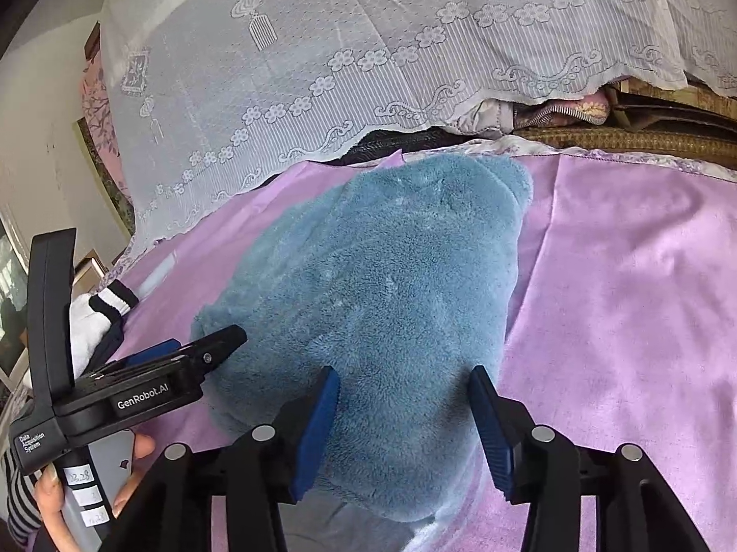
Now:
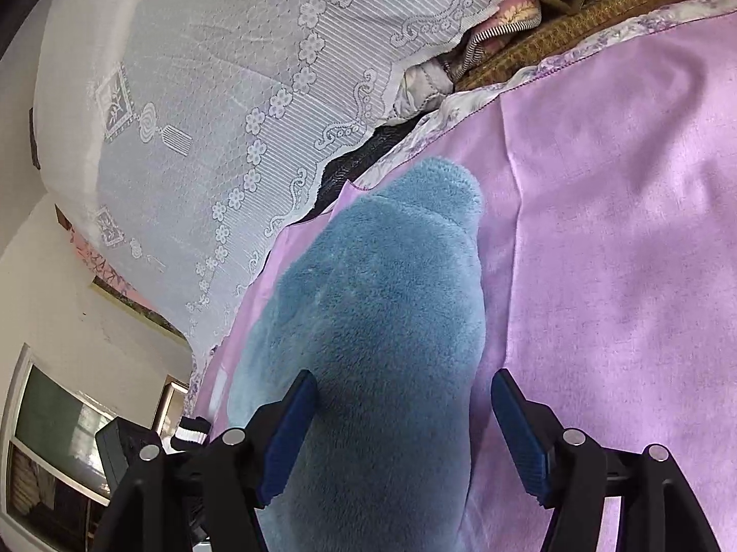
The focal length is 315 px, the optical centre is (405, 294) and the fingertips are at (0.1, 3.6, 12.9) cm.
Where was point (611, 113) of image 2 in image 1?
[632, 201]
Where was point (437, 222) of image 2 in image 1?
[507, 193]
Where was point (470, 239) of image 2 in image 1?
[520, 220]
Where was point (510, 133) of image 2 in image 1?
[560, 180]
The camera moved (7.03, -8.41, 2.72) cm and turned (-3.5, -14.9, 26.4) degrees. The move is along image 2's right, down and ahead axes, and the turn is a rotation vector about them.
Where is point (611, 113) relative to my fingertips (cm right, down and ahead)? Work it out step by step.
In image 1: (632, 201)
Lens distortion: too large to triangulate
Depth ≈ 13.7 cm
Right of the camera ≈ 12.6 cm
Down from the camera ≈ -11.1 cm
From the fingertips = (right, down, depth) - fingertips = (12.6, -11.1, 13.7) - (0.1, 3.6, 12.9) = (12.5, -14.7, 0.8) cm
Would the fingertips close on that exact spot? no
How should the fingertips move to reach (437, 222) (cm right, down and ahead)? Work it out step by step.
In image 1: (507, 193)
Lens distortion: too large to triangulate
Depth ≈ 16.0 cm
Right of the camera = (x - centre x) · depth / focal length = (437 - 405) · 16.0 / 315 = 1.6 cm
Down from the camera = (y - centre y) · depth / focal length = (222 - 294) · 16.0 / 315 = -3.7 cm
From the fingertips = (right, down, depth) - fingertips = (1.6, -3.7, 16.0) - (0.1, 3.6, 12.9) = (1.5, -7.3, 3.1) cm
Would the fingertips close on that exact spot? no
